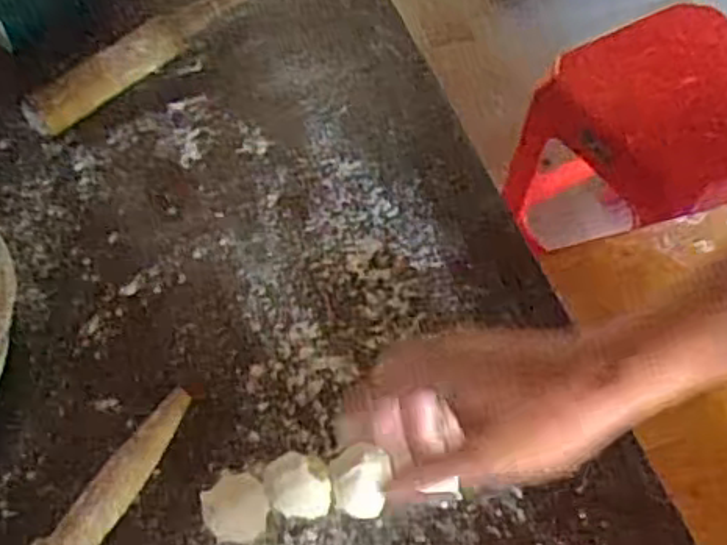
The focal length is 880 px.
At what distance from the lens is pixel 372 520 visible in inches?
21.57

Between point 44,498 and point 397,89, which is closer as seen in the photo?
point 44,498

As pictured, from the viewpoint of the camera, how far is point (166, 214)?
717 millimetres

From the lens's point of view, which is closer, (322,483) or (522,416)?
(522,416)

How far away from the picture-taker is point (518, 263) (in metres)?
0.680

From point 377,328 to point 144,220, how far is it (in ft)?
0.716

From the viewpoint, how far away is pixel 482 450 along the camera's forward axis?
0.408m

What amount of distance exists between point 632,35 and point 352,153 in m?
0.576

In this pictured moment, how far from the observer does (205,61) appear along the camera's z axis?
0.840 meters

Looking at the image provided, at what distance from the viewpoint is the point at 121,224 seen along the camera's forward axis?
2.336ft

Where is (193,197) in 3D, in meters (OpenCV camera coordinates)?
(-0.143, -0.063, 0.732)

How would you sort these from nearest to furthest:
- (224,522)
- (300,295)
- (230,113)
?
(224,522) → (300,295) → (230,113)

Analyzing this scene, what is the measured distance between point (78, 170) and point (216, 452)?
312 mm

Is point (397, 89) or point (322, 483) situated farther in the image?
point (397, 89)

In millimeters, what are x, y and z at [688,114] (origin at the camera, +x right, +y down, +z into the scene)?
(402, -195, 1089)

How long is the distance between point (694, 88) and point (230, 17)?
59.2cm

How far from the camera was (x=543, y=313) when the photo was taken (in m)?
0.649

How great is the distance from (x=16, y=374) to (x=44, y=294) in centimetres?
7.1

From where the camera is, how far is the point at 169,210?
2.370 ft

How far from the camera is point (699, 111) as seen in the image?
3.578ft

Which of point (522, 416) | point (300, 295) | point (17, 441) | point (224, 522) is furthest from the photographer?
point (300, 295)

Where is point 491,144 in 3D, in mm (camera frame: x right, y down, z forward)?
(312, -312, 2136)

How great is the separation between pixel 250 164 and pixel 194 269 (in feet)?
0.396
